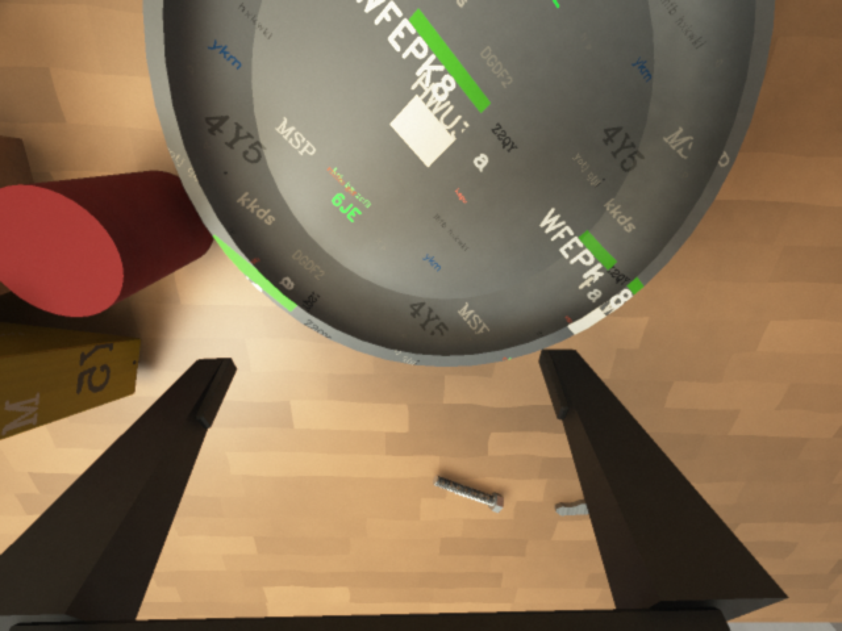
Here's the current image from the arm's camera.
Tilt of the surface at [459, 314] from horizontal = 29°
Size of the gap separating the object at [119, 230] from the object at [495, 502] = 14 centimeters
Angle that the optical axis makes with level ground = 65°
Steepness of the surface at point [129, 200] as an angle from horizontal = 90°
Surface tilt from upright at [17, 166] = 0°
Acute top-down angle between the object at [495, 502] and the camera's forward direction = 60°
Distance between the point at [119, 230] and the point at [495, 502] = 19 centimeters
